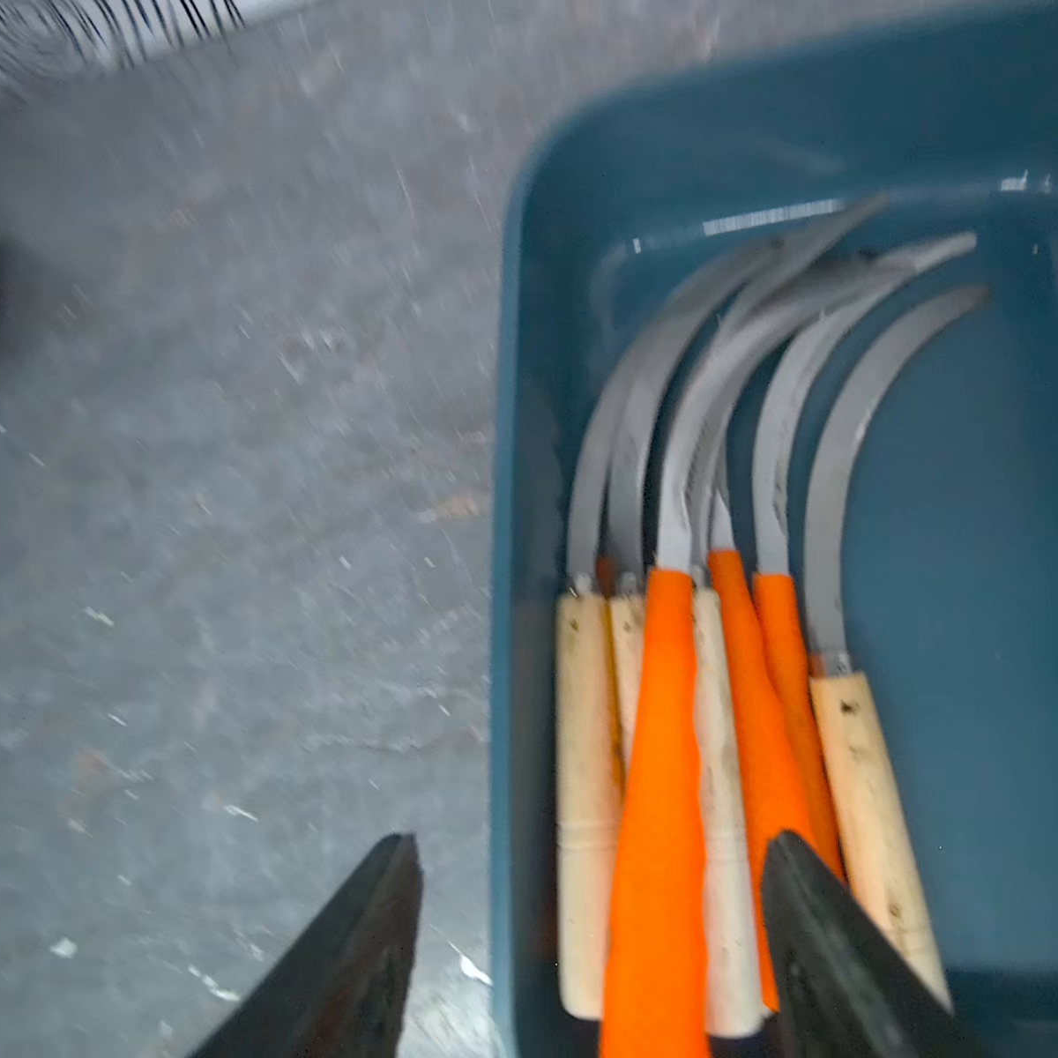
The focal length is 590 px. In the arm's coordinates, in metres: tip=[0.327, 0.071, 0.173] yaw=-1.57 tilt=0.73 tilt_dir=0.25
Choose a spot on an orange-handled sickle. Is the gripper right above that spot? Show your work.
Orange-handled sickle: pixel (663, 732)
Where the gripper would land: (663, 779)
Gap right in the image ≈ 0.000 m
Gap up in the image ≈ 0.013 m
Image right, in the arm's axes = (cos(yaw), sin(yaw)) = (cos(-1.57), sin(-1.57)) = (0.001, -1.000)
Image up, in the arm's axes = (-sin(yaw), cos(yaw)) = (1.000, 0.001)
Move = gap right · image right + gap up · image up = 0.000 · (0.001, -1.000) + 0.013 · (1.000, 0.001) = (0.013, 0.000) m
Goal = tip + move = (0.327, 0.071) + (0.013, 0.000) = (0.340, 0.071) m
Distance to move = √(0.013² + 0.000²) = 0.013 m
Lined up (within 0.02 m)? 0.013 < 0.02, so yes
